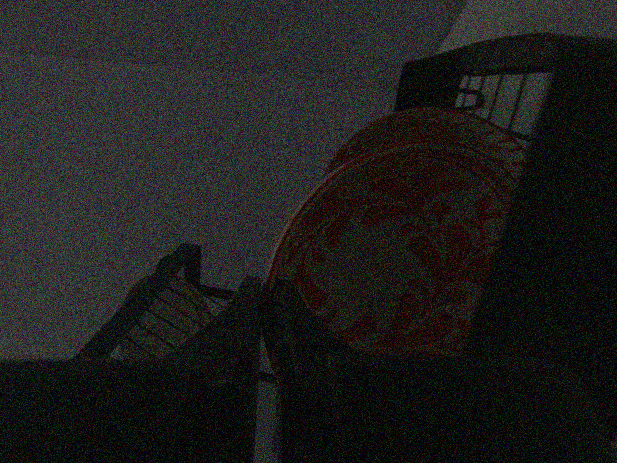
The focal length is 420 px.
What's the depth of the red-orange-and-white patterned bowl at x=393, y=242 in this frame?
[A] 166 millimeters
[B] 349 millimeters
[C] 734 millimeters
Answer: A
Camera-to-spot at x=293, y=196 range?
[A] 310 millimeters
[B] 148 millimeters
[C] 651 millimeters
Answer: C
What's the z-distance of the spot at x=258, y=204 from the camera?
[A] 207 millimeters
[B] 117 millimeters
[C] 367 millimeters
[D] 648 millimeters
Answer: D
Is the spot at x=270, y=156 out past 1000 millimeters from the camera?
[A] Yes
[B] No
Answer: B
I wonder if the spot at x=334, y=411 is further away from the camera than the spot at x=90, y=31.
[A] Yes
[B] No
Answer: B
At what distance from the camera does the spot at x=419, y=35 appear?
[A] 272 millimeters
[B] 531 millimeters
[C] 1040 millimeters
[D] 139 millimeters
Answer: B
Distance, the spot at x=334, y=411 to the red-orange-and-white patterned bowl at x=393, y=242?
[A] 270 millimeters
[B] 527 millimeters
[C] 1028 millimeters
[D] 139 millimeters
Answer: D
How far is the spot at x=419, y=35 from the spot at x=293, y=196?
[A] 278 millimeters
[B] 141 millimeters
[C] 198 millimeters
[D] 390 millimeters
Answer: A
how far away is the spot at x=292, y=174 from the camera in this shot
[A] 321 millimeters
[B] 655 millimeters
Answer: B
